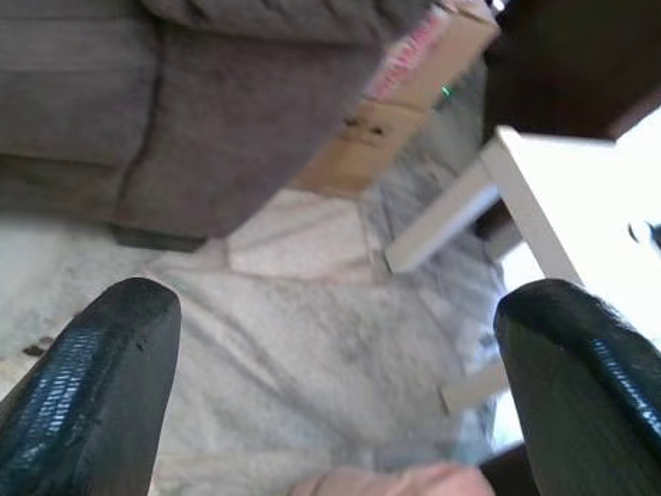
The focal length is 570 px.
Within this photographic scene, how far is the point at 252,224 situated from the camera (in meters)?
1.012

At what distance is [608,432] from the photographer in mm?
67

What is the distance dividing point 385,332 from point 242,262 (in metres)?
0.288

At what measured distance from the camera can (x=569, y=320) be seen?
0.083m

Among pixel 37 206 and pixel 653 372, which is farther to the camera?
pixel 37 206

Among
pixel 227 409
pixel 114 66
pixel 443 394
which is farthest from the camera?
pixel 443 394

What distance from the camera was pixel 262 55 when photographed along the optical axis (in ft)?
1.873

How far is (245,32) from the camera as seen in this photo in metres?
0.515

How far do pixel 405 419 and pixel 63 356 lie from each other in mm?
941

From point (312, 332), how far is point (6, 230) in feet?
1.641

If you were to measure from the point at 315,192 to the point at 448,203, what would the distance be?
275 millimetres

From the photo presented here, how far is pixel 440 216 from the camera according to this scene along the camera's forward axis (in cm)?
98.5

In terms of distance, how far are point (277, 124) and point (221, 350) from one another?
1.251ft

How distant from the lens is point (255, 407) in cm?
84.3

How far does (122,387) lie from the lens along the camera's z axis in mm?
67

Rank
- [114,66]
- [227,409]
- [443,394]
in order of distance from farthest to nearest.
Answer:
[443,394] > [227,409] > [114,66]

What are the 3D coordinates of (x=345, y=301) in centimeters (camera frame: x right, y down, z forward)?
(2.4, 9.7, 102.0)

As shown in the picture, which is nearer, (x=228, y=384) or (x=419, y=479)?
(x=419, y=479)

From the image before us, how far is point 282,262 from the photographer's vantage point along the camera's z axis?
100.0cm

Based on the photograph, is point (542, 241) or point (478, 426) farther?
point (478, 426)

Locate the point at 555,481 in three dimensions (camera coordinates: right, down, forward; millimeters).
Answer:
(32, 34, 82)

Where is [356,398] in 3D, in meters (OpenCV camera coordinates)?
(0.041, 0.249, 0.931)

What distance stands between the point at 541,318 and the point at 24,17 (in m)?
0.549
